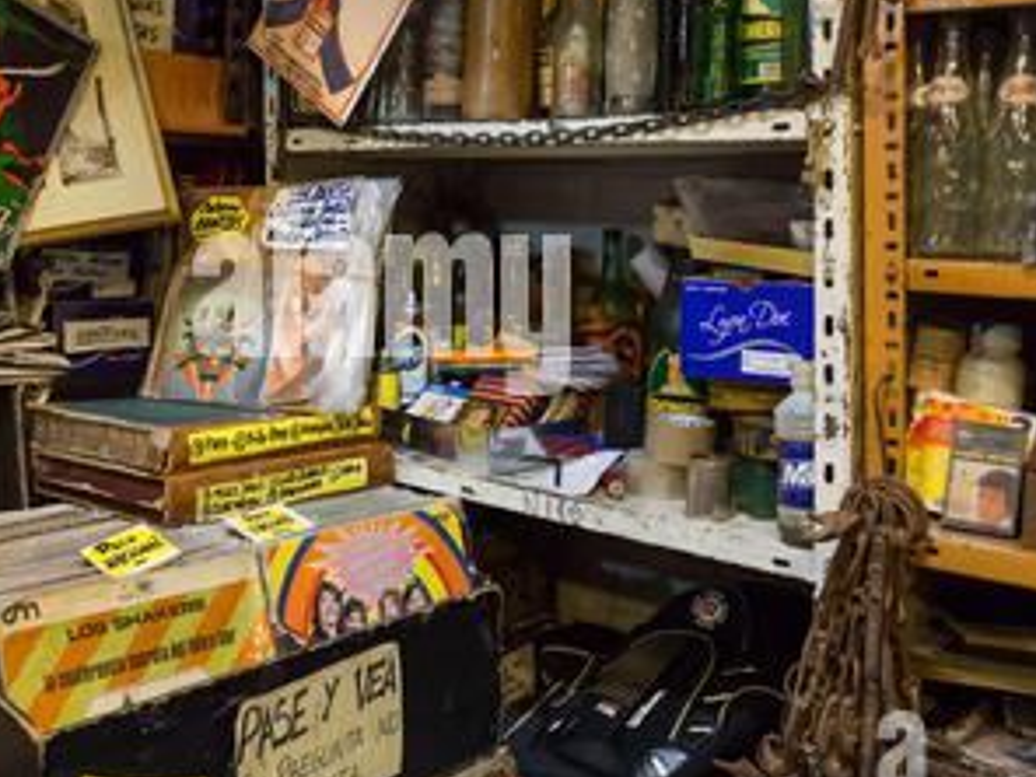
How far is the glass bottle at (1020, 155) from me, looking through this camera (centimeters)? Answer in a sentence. From the lens, the glass bottle at (1020, 155) is about 228.8 centimeters away.
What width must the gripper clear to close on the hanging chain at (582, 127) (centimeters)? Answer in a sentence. The real-world width of the hanging chain at (582, 127) is close to 2.9 centimeters.
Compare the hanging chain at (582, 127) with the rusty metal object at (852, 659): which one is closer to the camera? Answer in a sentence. In this photo, of the hanging chain at (582, 127) and the rusty metal object at (852, 659), the one closer to the camera is the rusty metal object.
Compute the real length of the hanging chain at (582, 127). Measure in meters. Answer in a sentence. At full length, the hanging chain at (582, 127) measures close to 0.643 meters.
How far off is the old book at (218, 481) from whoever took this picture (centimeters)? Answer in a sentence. The old book at (218, 481) has a depth from the camera of 244.8 centimeters.
